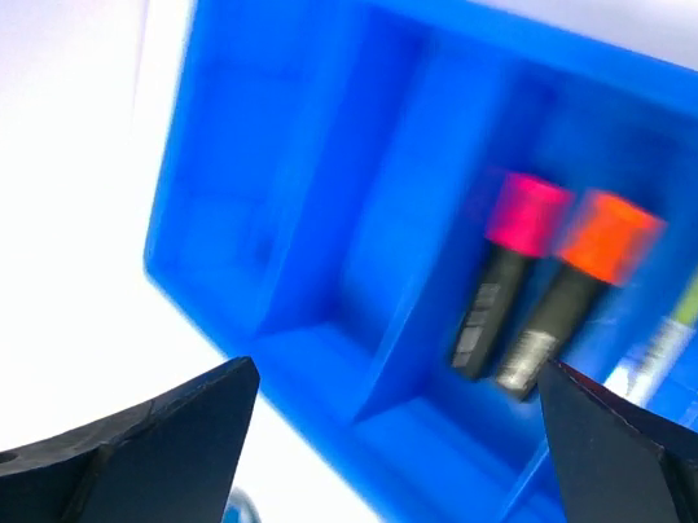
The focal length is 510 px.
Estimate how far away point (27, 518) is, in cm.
6.2
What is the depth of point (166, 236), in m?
0.303
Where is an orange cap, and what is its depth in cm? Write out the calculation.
Position in the image: (615, 233)
Opposite edges: (591, 274), (630, 203)
Size in pixels = √((630 - 591)² + (274 - 203)²) = 81 px
Real size ≈ 3.3 cm
Distance = focal length × real size / size in pixels = 510 × 3.3 / 81 = 20.8 cm
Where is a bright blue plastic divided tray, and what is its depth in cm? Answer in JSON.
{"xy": [347, 135], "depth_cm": 25.7}
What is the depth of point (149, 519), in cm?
9.0
